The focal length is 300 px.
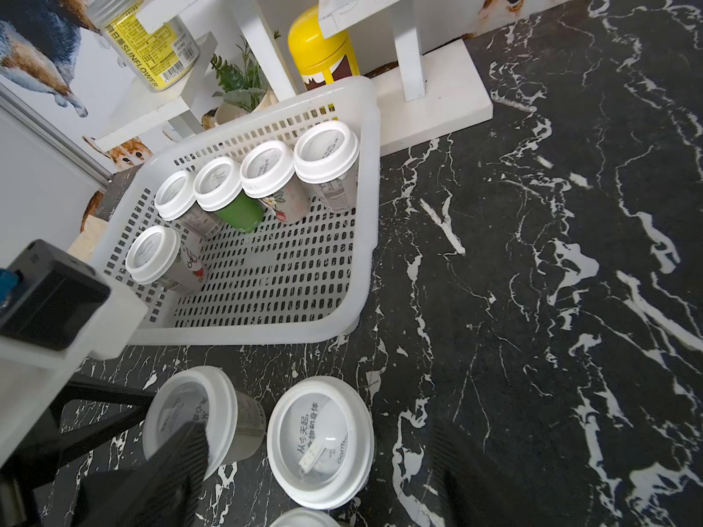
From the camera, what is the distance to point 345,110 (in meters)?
0.322

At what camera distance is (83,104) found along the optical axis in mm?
583

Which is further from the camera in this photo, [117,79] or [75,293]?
[117,79]

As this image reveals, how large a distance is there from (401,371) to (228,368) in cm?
19.2

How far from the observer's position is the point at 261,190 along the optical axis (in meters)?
0.322

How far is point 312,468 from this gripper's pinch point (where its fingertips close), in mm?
116

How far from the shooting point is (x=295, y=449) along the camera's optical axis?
0.195 metres

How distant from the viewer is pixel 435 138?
1.249ft

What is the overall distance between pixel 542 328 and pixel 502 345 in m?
0.032

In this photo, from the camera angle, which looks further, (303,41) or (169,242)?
(303,41)

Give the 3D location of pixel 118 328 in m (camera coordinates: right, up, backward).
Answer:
(-0.115, -0.030, -0.133)

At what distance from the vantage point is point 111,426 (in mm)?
168

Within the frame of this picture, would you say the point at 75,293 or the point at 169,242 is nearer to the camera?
the point at 75,293

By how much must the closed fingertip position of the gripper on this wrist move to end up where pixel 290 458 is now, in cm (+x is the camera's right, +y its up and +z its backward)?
(-3.1, -6.9, -9.6)

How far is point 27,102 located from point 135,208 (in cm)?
50.3

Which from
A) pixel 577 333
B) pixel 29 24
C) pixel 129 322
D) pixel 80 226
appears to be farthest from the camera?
pixel 80 226

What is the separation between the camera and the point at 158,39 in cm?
30.7

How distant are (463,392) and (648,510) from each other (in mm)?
104

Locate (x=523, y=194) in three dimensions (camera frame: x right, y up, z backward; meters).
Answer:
(0.164, 0.062, -0.307)

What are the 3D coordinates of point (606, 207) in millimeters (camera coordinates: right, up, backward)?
(214, 44, -278)

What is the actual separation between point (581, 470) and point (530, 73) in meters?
0.382

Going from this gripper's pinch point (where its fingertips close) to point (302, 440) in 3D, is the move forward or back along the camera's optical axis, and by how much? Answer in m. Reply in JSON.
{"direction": "forward", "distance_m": 0.103}

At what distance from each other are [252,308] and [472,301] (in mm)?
235

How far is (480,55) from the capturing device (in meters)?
0.428

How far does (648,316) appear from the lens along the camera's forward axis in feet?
0.762

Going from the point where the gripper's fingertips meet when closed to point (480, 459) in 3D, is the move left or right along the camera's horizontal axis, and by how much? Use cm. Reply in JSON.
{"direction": "right", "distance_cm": 4.1}

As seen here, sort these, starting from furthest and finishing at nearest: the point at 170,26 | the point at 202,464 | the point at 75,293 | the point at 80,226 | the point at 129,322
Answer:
the point at 80,226 → the point at 170,26 → the point at 129,322 → the point at 75,293 → the point at 202,464
